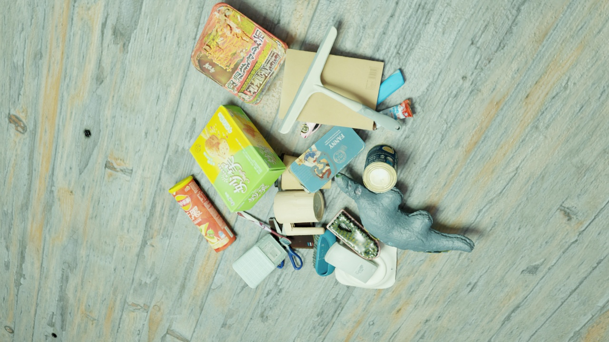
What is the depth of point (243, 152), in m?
0.996
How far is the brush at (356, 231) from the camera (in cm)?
108.4
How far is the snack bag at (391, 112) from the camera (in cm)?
97.5
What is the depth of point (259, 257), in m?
1.115
